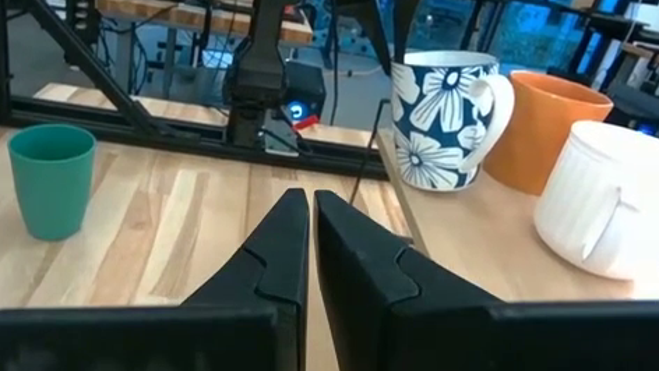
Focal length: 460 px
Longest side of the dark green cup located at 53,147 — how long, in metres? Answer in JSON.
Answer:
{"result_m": 0.118}
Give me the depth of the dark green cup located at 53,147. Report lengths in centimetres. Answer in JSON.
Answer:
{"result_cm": 47.3}
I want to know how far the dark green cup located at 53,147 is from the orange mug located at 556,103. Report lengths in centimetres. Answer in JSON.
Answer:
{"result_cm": 48.0}
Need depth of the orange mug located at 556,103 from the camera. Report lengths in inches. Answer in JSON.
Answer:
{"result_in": 15.0}
